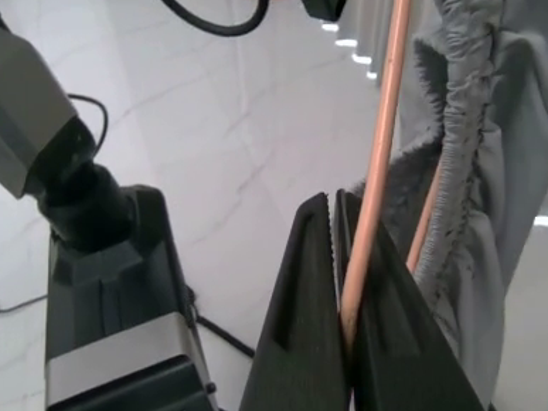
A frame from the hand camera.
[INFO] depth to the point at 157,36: 2509 mm.
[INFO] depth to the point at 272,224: 1499 mm.
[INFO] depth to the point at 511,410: 1089 mm.
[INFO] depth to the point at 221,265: 1390 mm.
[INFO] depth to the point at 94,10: 2795 mm.
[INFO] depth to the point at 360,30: 2286 mm.
